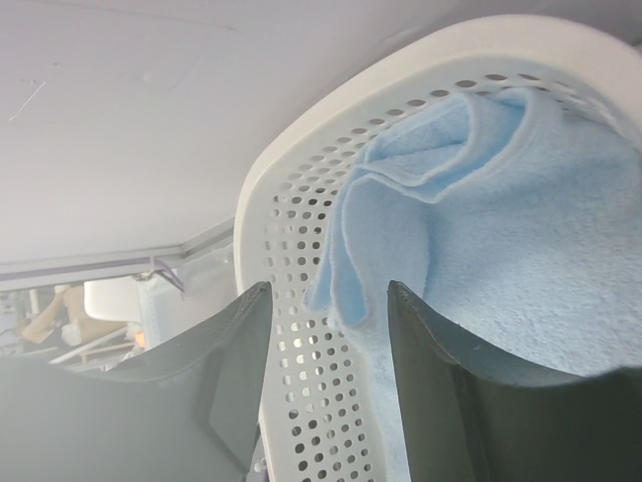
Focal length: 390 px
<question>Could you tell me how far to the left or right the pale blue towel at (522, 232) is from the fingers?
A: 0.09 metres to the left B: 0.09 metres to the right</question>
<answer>B</answer>
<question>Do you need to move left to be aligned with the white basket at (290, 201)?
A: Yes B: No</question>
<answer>A</answer>
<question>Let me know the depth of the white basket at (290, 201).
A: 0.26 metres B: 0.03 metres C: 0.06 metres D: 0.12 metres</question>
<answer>A</answer>
